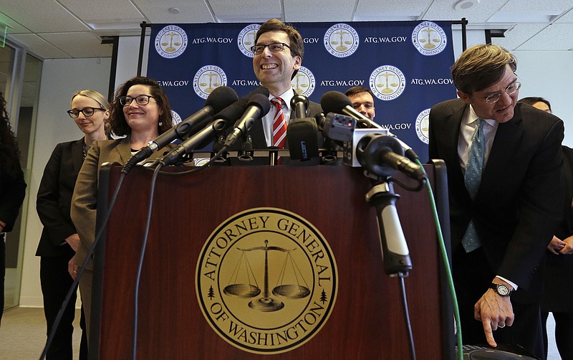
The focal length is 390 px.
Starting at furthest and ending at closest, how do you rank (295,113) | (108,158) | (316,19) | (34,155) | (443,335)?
(34,155), (316,19), (108,158), (295,113), (443,335)

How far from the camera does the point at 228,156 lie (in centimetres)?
77

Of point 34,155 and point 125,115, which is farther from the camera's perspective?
point 34,155

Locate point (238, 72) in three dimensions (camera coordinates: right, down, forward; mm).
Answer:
(-424, -953, 3473)

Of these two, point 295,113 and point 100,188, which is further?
point 295,113

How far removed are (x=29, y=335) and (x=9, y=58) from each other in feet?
9.70

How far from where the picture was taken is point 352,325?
25.6 inches

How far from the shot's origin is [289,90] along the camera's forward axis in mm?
1571

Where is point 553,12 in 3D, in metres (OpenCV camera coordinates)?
(2.49, -1.56, 3.64)

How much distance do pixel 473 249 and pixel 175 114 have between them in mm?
2763

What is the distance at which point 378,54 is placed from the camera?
3.40m

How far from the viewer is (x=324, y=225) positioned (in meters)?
0.67

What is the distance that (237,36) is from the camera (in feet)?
11.4

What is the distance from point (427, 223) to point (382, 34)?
311 centimetres

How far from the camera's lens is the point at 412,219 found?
0.67 metres

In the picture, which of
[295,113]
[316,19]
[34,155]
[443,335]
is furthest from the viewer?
[34,155]

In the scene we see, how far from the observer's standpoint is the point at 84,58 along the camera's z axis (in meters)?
4.64

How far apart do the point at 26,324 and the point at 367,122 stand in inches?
163

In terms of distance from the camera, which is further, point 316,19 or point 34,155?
point 34,155

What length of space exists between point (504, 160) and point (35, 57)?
5.12 metres

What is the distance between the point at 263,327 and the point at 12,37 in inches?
192

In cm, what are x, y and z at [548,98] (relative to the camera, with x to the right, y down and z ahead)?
(296, -92, 441)

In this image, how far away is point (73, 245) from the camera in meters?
2.06
